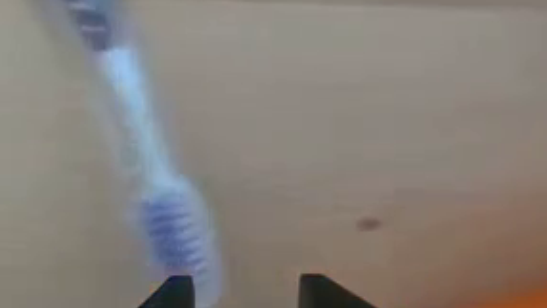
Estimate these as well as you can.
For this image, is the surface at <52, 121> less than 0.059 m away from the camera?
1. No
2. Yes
1
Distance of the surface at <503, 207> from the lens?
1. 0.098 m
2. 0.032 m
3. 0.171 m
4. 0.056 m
3
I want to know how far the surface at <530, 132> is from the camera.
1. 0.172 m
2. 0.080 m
1
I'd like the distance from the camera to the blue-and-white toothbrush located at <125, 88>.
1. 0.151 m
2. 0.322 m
1
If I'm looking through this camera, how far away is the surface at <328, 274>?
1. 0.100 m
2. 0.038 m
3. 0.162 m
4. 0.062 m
3
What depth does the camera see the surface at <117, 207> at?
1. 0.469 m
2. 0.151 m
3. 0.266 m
2
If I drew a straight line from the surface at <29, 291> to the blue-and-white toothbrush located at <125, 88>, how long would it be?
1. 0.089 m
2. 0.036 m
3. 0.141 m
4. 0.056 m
4
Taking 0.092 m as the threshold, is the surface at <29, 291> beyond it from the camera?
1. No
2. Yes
2
